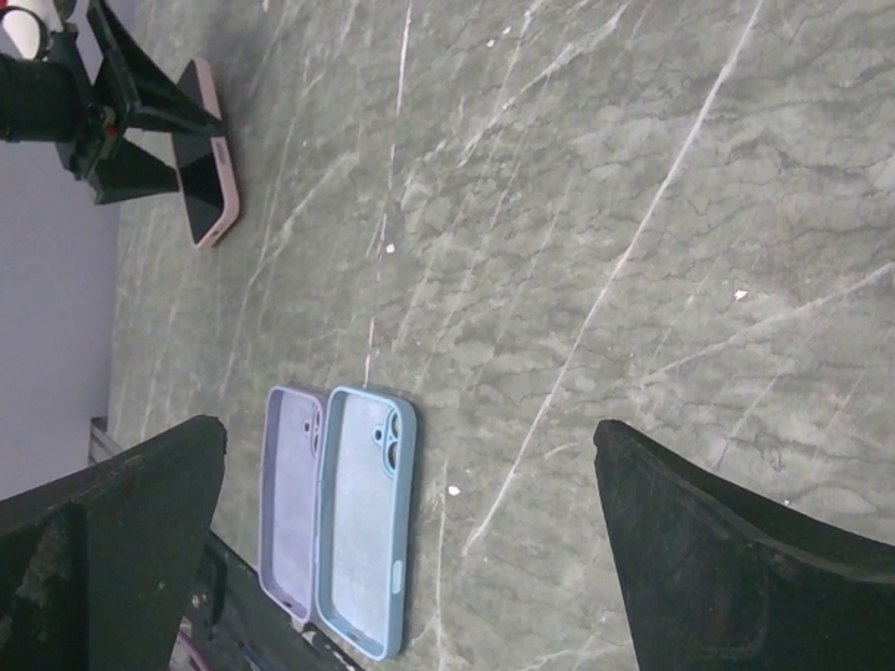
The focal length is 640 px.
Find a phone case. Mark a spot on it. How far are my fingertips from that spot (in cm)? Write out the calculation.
Where the fingertips would meet: at (406, 430), depth ~ 14.9 cm
Phone case: at (370, 427), depth ~ 38.0 cm
Forward = object depth - fingertip depth = 38.0 - 14.9 = 23.1 cm
Right of the fingertips ~ -3.1 cm
Down from the fingertips ~ 2.7 cm
Straight-line distance = sqrt(forward**2 + right**2 + down**2) = sqrt(23.1**2 + (-3.1)**2 + 2.7**2) = 23.5 cm
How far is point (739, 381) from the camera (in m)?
0.23
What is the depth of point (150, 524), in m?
0.11
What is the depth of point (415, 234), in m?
0.36
